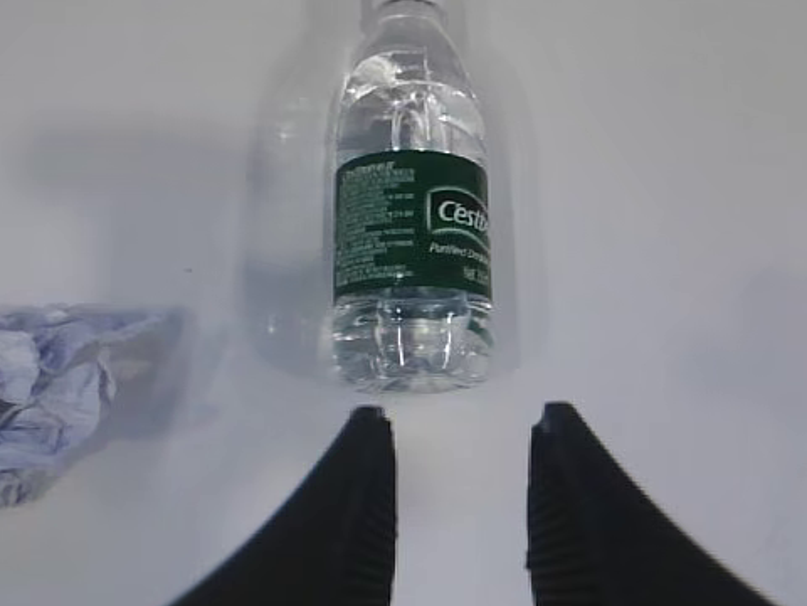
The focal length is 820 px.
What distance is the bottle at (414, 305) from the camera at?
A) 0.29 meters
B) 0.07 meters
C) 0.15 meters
A) 0.29 meters

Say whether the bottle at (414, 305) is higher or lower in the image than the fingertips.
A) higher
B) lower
A) higher

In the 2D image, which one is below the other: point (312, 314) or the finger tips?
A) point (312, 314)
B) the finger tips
B) the finger tips

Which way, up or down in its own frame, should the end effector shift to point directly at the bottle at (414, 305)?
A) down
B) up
A) down

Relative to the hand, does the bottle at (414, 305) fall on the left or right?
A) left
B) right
A) left

